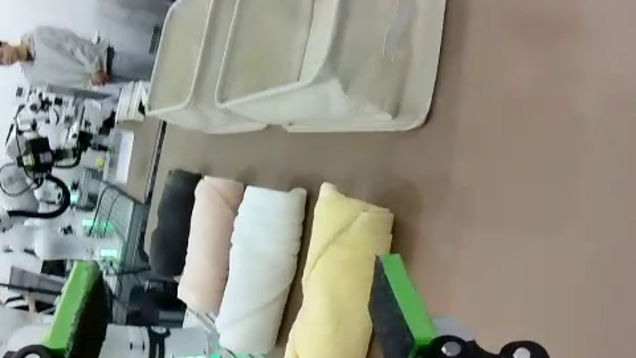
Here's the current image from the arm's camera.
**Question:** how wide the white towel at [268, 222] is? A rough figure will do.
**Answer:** 8cm

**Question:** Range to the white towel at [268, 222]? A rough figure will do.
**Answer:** 57cm

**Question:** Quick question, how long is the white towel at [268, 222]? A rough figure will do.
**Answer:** 20cm

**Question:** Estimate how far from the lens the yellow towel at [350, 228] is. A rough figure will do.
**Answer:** 43cm

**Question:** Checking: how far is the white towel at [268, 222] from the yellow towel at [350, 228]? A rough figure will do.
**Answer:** 16cm

